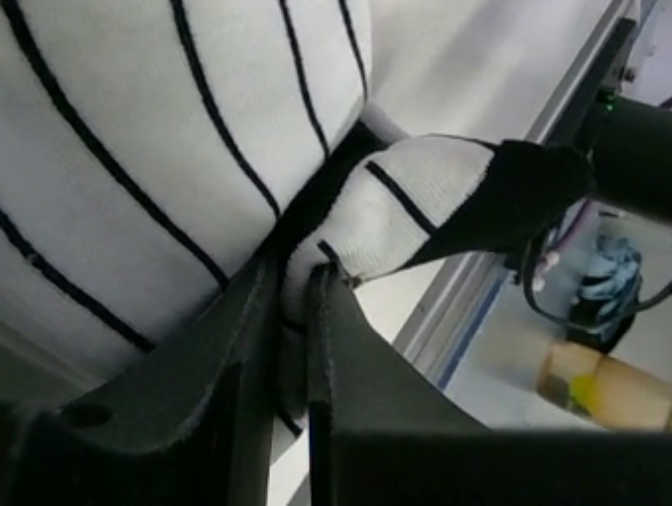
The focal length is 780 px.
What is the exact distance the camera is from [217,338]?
0.101 m

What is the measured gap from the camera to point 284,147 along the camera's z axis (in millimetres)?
129

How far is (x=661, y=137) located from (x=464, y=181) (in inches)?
12.30

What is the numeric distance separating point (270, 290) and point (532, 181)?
57 millimetres

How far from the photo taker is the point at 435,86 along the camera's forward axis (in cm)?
21.2

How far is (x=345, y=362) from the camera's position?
9.3 centimetres

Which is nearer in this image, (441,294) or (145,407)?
(145,407)

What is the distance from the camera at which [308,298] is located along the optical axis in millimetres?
123

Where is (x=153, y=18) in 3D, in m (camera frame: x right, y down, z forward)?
(-0.022, -0.029, 0.093)

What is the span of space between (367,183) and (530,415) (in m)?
0.754

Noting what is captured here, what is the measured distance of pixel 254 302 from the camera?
0.115 meters

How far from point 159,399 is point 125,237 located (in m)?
0.032

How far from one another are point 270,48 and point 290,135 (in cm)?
1.8

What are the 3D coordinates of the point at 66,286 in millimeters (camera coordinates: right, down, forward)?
(-35, 4, 101)

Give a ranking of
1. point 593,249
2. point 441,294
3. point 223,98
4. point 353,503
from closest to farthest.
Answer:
point 353,503 < point 223,98 < point 441,294 < point 593,249

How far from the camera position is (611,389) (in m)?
0.791

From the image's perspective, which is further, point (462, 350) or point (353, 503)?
point (462, 350)

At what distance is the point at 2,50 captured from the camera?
0.255ft

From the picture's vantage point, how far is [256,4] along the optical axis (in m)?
0.109

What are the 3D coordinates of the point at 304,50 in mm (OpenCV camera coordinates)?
(-5, -33, 124)

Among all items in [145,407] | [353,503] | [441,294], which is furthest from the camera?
[441,294]

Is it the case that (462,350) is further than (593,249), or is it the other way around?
(593,249)

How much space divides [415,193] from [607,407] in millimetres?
714
